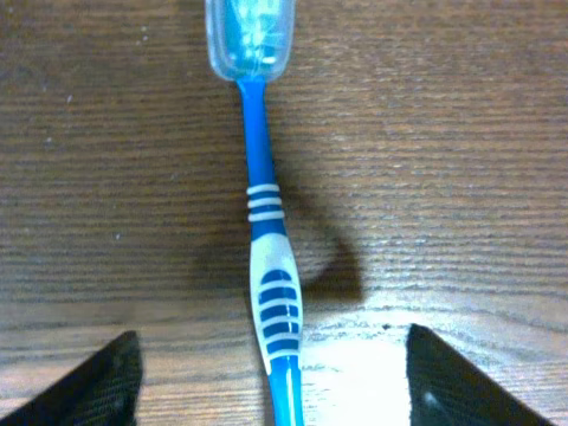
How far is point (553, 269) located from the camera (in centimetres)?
12.2

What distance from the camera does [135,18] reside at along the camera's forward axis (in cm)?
9.8

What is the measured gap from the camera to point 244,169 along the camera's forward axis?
0.106 m

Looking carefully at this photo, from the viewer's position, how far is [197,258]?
0.352 ft

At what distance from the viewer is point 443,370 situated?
0.075 meters

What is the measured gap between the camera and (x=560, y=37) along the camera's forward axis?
0.114 m

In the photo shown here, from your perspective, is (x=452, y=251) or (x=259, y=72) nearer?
(x=259, y=72)

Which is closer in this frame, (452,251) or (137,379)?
(137,379)

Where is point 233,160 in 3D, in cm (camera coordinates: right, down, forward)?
(-1.4, -1.5, 10.6)

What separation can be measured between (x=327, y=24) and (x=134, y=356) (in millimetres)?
99

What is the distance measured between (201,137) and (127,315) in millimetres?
54

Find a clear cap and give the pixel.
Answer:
(252,34)

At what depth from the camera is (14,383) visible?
10.4cm

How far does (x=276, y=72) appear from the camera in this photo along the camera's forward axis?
0.096m

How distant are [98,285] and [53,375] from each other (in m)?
0.030

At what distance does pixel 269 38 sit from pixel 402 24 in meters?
0.042

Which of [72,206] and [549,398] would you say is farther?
[549,398]

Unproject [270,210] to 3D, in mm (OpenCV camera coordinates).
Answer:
(-4, -1, 99)
